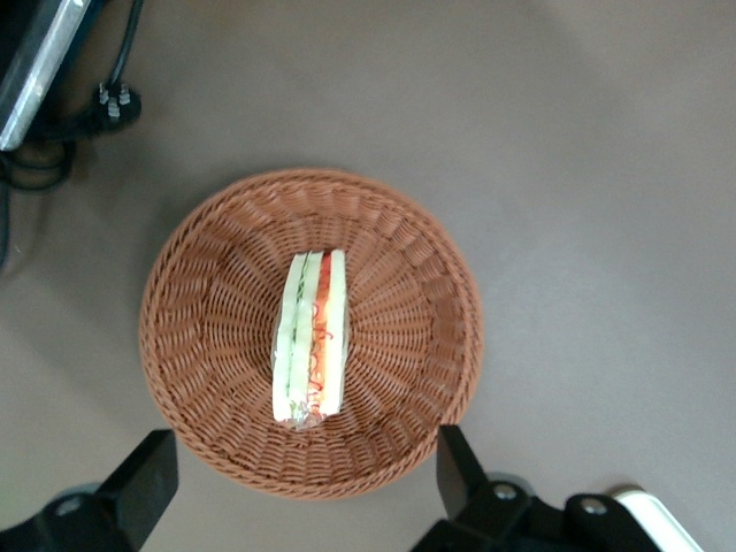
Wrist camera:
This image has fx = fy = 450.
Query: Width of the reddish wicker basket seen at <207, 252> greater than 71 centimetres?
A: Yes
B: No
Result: B: No
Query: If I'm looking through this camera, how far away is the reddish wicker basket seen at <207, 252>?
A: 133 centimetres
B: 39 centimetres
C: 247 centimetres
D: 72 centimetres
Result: B: 39 centimetres
